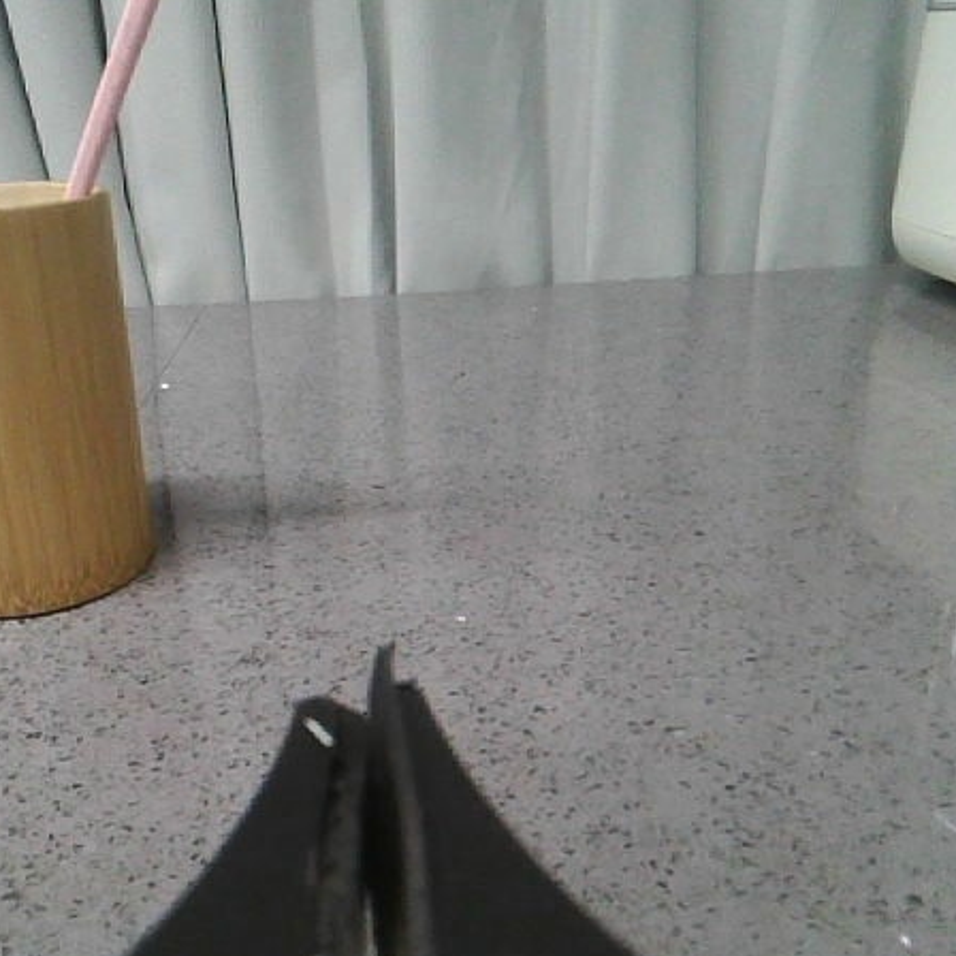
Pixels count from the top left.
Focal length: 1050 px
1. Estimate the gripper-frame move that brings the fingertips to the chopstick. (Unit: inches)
Left by 2.8 inches, up by 2.7 inches, forward by 9.2 inches
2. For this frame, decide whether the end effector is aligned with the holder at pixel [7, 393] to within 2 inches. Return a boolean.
False
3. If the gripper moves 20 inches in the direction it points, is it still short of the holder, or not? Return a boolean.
False
